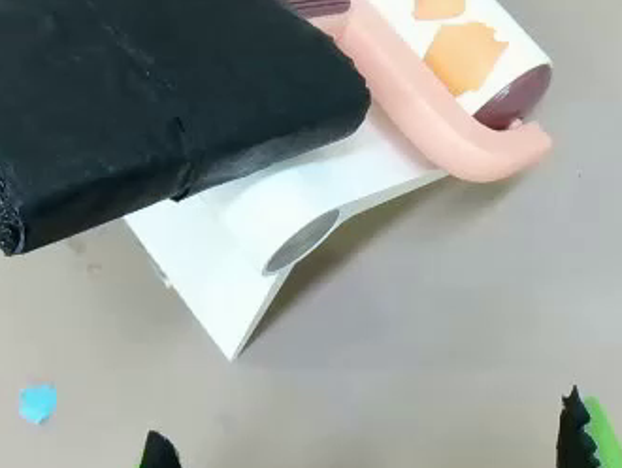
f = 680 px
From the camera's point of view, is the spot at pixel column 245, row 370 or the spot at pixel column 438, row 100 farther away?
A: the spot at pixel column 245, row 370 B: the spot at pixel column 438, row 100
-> A
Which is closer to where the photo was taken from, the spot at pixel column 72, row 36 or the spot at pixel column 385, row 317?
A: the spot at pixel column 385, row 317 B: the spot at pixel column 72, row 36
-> B
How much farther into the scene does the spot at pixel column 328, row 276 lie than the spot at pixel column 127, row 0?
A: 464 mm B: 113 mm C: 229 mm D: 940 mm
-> B
